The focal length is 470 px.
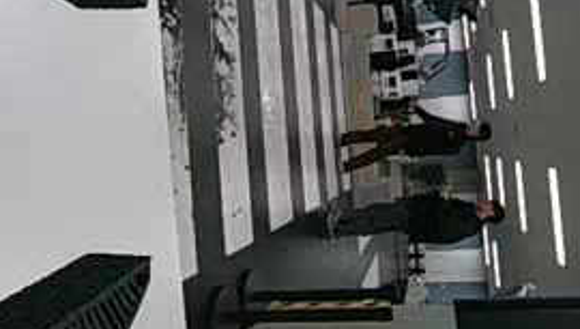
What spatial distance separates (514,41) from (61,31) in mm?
8179

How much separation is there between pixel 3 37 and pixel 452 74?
11501mm

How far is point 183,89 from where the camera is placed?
229.9cm

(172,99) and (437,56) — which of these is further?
(437,56)

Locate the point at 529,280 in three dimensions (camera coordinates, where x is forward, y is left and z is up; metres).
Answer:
(8.055, -4.208, -2.036)

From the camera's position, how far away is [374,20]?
6778 mm

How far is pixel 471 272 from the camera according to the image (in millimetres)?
12594

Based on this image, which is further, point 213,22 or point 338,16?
point 338,16

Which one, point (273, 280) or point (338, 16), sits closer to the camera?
point (273, 280)

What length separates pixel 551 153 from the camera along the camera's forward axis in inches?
233.88

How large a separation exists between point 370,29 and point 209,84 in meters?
4.831

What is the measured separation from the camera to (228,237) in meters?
2.688

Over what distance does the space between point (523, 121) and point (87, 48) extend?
8045 millimetres

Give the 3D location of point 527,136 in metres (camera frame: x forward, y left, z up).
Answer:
(7.321, -3.868, 0.452)

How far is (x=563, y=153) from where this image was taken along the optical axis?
17.572 ft

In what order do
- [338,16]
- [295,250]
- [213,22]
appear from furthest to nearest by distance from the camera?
[338,16], [295,250], [213,22]

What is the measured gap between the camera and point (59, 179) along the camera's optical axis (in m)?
0.513

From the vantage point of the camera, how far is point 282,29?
3912 millimetres

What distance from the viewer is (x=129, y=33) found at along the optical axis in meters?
0.640

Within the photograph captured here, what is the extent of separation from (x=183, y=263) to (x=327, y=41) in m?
4.108

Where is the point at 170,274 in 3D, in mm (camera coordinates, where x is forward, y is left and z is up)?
(705, 172, -158)

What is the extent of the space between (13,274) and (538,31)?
22.162 feet

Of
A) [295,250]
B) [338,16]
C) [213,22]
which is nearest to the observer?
[213,22]
